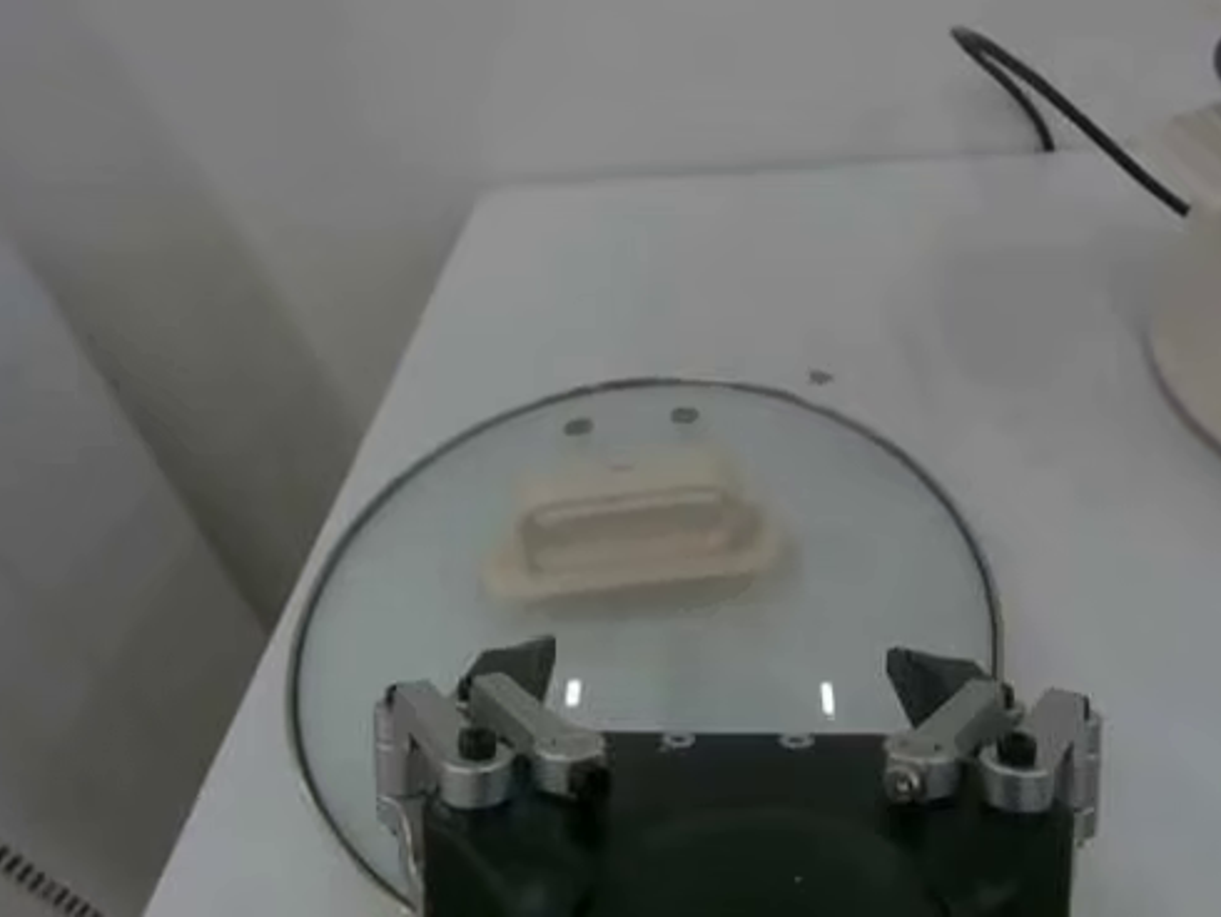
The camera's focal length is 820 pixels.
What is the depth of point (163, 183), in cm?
64.5
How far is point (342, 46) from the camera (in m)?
0.583
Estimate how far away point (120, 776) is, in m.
0.640
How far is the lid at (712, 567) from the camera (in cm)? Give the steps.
Real size ≈ 28.7 cm
Edge pixels: (289, 709), (941, 491)
Size in pixels = sqrt((941 - 289)^2 + (709 - 491)^2) = 687 px
Depth = focal length * real size / size in pixels = 820 * 28.7 / 687 = 34.3 cm
